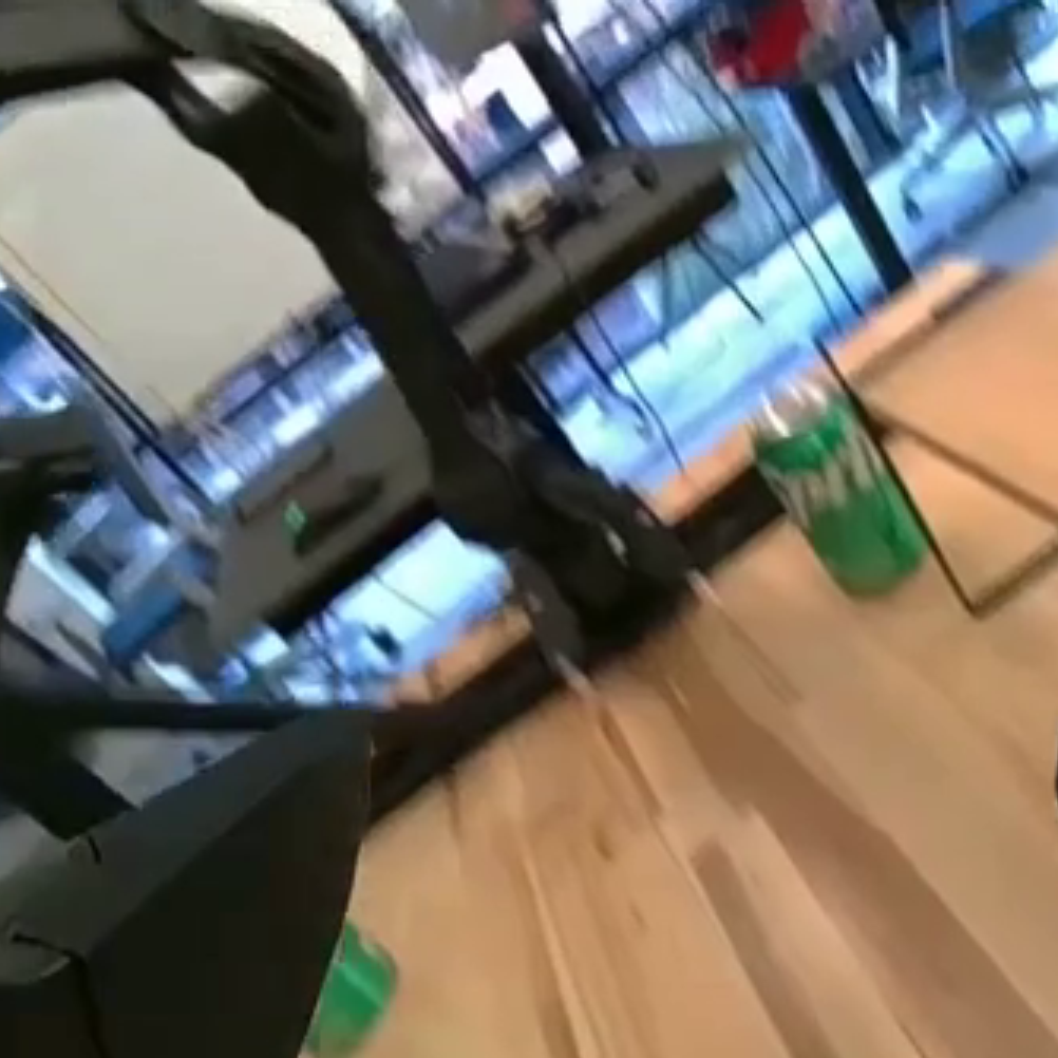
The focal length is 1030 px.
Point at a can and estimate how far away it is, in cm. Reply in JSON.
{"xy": [825, 470], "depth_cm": 55.2}
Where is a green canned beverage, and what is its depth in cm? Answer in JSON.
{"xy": [359, 983], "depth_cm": 55.9}
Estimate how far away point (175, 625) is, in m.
2.810
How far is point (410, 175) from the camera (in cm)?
309.5
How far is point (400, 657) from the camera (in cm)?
313.8
